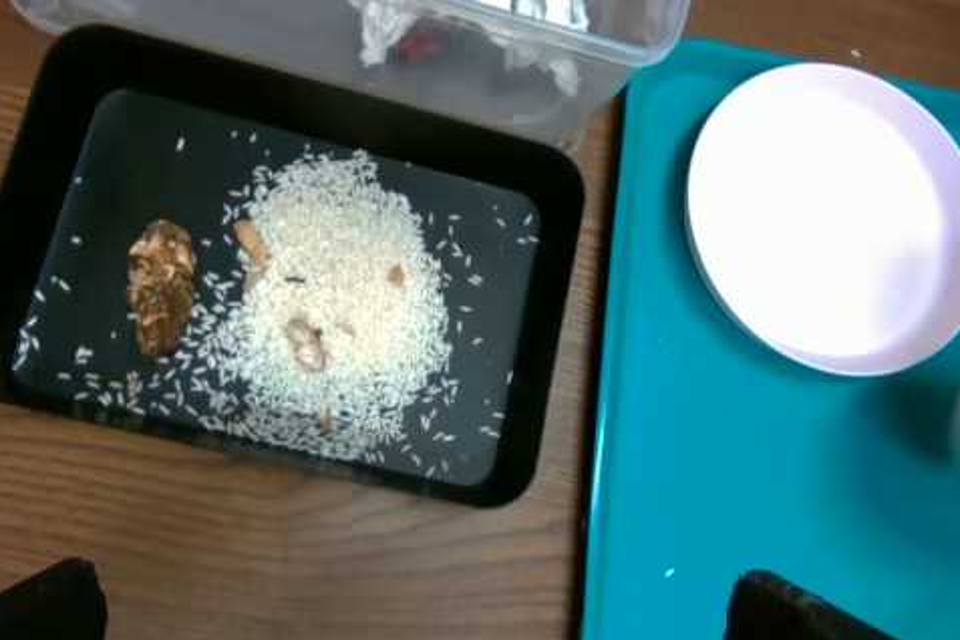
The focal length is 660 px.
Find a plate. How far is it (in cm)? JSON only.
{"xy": [840, 230], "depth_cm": 38.7}
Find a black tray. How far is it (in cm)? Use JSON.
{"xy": [131, 91], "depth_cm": 34.5}
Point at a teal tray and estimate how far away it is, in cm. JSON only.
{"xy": [771, 461], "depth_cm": 36.3}
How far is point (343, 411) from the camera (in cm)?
33.5
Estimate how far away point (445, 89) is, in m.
0.360
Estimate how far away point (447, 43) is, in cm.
31.7
